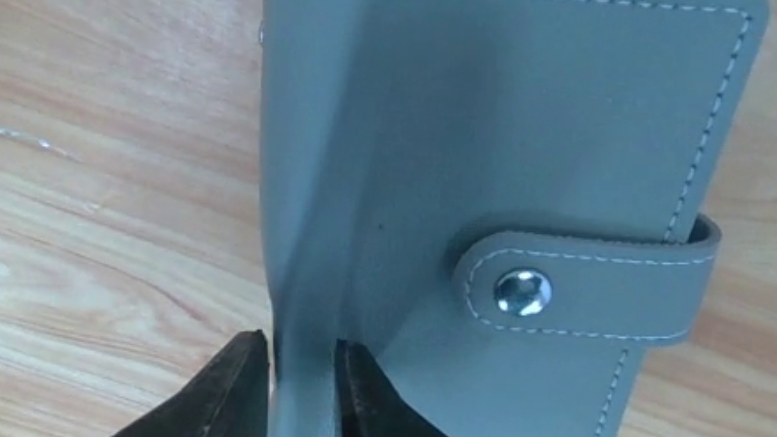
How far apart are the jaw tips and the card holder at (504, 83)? 6.4 cm in a straight line.
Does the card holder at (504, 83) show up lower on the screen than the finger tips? No.
